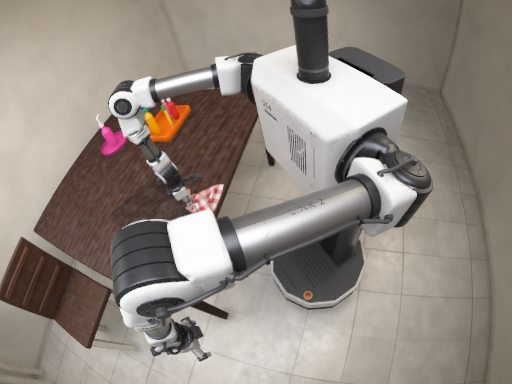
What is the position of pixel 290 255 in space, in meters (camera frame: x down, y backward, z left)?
(0.363, -1.367, -0.197)

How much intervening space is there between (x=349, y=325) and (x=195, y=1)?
11.651ft

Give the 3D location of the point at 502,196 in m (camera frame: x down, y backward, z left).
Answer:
(0.033, -1.172, -1.826)

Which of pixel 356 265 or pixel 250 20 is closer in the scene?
pixel 356 265

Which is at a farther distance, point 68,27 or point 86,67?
point 86,67

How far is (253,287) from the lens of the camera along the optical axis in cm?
154.1

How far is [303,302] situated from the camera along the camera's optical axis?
1.200m

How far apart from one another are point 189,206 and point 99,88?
1897mm

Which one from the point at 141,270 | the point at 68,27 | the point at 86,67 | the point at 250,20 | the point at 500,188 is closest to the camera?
the point at 141,270

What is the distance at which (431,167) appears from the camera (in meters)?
1.796

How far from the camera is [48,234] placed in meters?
1.156

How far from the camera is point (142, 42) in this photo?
230.8 centimetres

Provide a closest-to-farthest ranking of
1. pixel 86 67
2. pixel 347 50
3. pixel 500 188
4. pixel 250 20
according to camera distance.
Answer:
pixel 347 50 < pixel 500 188 < pixel 86 67 < pixel 250 20

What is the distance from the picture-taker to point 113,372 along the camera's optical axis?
4.152ft

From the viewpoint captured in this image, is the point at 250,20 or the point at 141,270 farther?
the point at 250,20

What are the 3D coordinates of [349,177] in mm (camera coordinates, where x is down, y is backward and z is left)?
(-20, -328, -131)

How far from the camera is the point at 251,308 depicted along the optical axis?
4.791 feet

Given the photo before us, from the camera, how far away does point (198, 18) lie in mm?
2515

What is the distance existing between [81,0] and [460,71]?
12.645 ft

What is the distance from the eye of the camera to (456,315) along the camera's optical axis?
43.70 inches

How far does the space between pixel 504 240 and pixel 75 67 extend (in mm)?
3731

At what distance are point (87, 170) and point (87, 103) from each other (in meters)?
0.924

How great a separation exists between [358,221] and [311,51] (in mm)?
292
